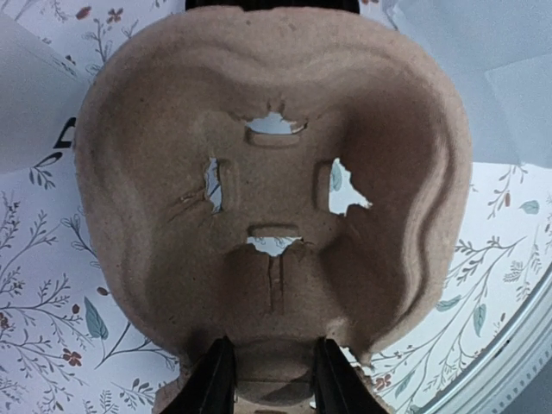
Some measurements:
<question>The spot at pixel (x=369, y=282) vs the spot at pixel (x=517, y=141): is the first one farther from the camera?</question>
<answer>no</answer>
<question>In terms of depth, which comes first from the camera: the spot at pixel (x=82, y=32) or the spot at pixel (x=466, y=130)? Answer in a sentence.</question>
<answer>The nearer to the camera, of the spot at pixel (x=82, y=32) and the spot at pixel (x=466, y=130), is the spot at pixel (x=466, y=130).</answer>
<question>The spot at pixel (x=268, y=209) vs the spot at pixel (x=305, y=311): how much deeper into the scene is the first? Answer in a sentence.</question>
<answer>The camera's distance to the spot at pixel (x=268, y=209) is greater than its distance to the spot at pixel (x=305, y=311) by 2.1 centimeters.</answer>
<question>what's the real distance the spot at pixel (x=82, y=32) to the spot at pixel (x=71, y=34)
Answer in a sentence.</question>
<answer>Between the spot at pixel (x=82, y=32) and the spot at pixel (x=71, y=34), the distance is 0.9 centimeters.</answer>
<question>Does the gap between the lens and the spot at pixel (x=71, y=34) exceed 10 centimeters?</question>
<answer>yes</answer>
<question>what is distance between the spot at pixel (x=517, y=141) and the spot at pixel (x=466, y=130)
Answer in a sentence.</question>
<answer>The Euclidean distance from the spot at pixel (x=517, y=141) to the spot at pixel (x=466, y=130) measures 17.3 centimeters.</answer>
